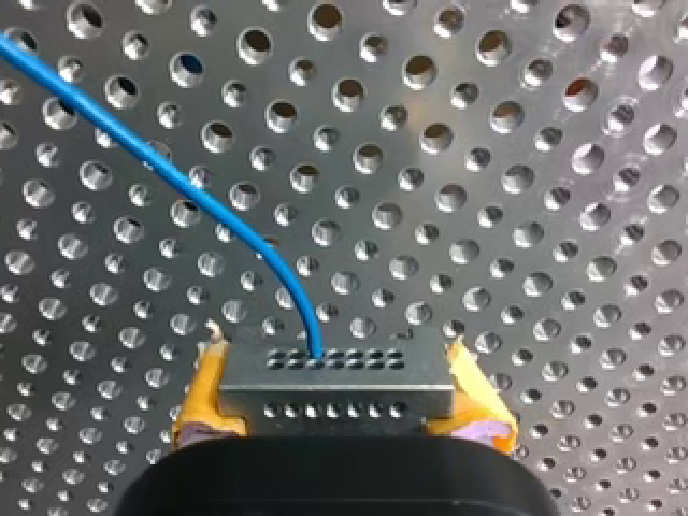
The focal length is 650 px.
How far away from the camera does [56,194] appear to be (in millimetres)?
199

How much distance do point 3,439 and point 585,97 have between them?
9.77 inches

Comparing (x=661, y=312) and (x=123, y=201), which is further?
(x=661, y=312)

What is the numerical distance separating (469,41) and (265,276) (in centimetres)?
9.6

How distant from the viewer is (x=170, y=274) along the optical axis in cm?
21.4

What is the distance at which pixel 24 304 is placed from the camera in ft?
0.726

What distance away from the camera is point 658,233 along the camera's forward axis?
20.6cm

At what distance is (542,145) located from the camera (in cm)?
19.2

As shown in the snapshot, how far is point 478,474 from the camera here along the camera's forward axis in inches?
3.11

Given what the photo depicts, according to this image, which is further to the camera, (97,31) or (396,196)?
(396,196)

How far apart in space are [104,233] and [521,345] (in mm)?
147

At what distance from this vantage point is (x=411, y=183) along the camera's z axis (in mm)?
199

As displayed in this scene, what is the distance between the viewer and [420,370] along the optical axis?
0.114 m

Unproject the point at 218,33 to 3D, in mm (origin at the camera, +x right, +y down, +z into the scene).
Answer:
(-33, -60, 173)

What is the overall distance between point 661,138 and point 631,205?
0.068 ft

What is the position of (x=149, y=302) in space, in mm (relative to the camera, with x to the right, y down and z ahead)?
(-67, 15, 220)

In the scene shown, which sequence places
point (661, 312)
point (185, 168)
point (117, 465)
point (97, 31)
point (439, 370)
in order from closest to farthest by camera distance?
1. point (439, 370)
2. point (97, 31)
3. point (185, 168)
4. point (661, 312)
5. point (117, 465)
